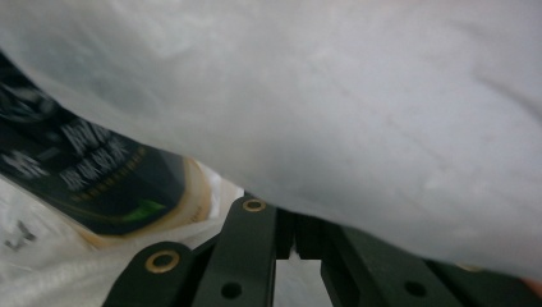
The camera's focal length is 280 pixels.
1. Report the depth value at the surface at <334, 285>. Report lengths in millimetres. Leave out the unit.
72
2. Depth to the surface at <160, 264>, please. Report lengths in millimetres. Leave out the unit.
58
3. what depth is the surface at <303, 239> at
Report lengths in millimetres. Leave out the unit.
83
4. Judge whether the surface at <414, 182> lies more than 50 mm away from the camera. True or false?
True.
5. Give me the range from the camera to the surface at <437, 225>. Report lengths in millimetres. Leave out the unit.
78
6. i need the depth for the surface at <269, 212>
Report lengths in millimetres. Leave out the unit.
72
7. Depth to the surface at <427, 218>, please. Report lengths in millimetres. Leave out the unit.
80
